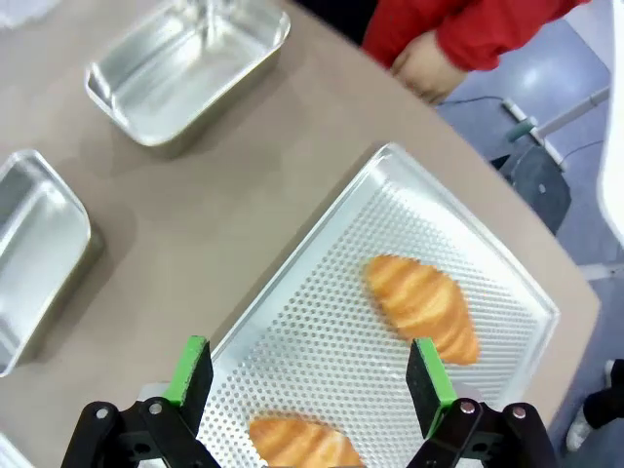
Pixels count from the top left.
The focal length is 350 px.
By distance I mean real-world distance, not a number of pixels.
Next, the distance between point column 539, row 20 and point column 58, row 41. roughly 58 centimetres
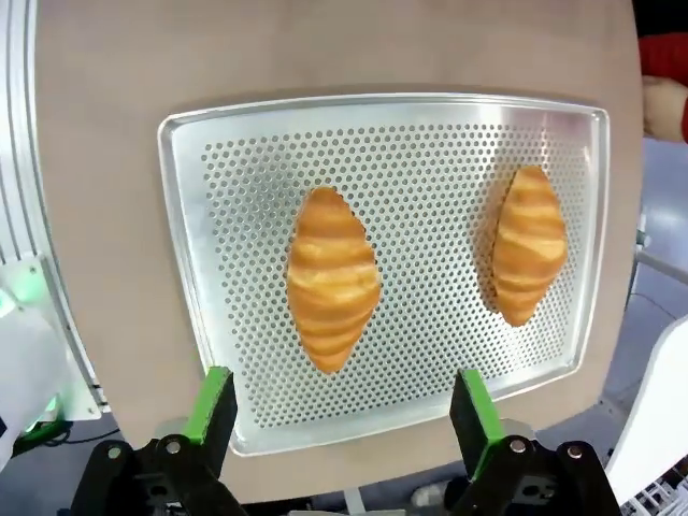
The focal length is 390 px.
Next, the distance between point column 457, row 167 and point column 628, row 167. roughly 23 centimetres
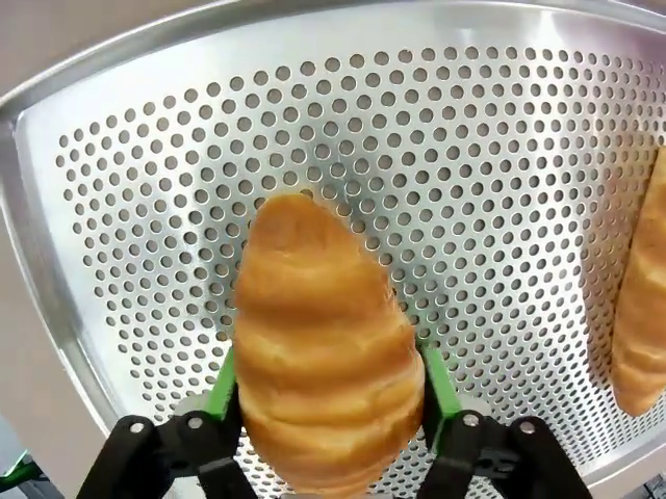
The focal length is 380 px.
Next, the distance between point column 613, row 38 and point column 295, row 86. roughly 13 centimetres
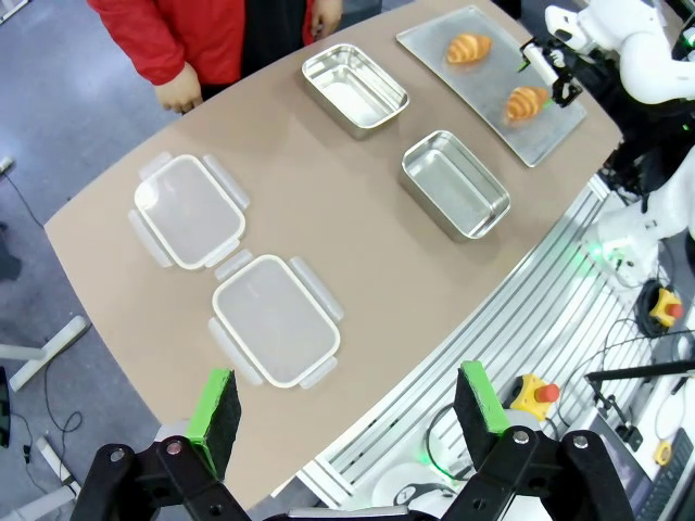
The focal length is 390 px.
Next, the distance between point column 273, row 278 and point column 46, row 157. roughly 164 centimetres
